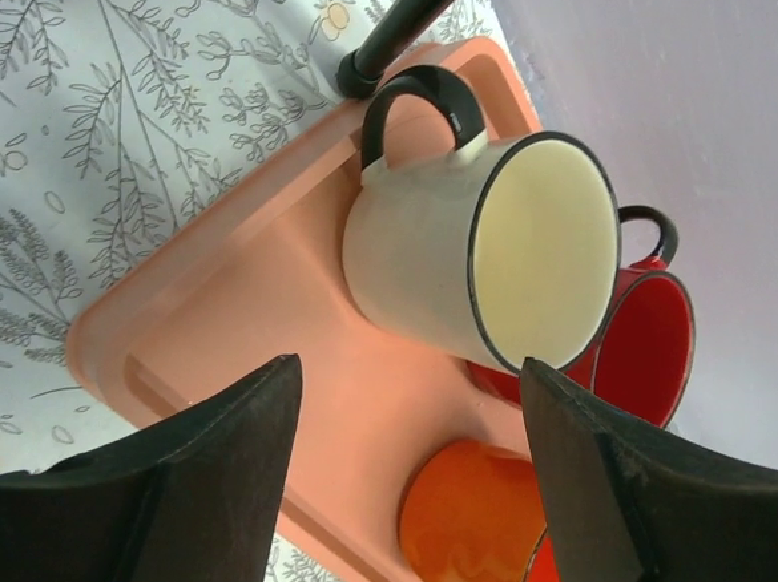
Question: Along the approach axis only, how far from the fingertips to the cream cup at (432, 271)?
Answer: Roughly 0.042 m

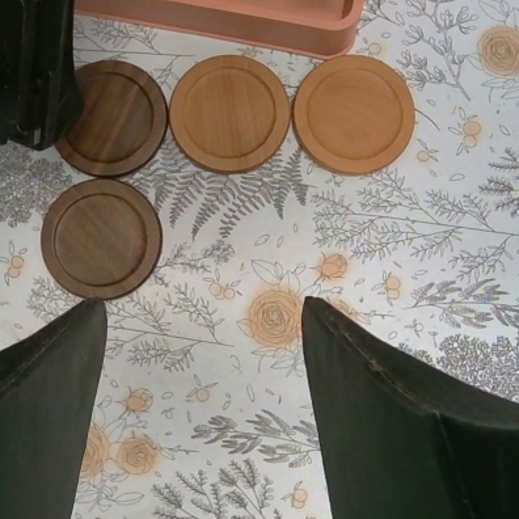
Question: Along the approach axis only, how far from the fingertips to the tan coaster at (355, 114)?
Answer: Roughly 0.236 m

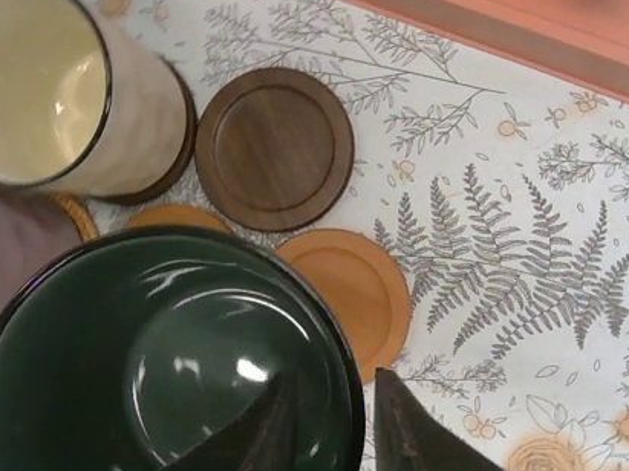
Question: Along the approach axis only, how far from the fingertips to the tan coaster at (349, 291)?
Answer: Roughly 0.137 m

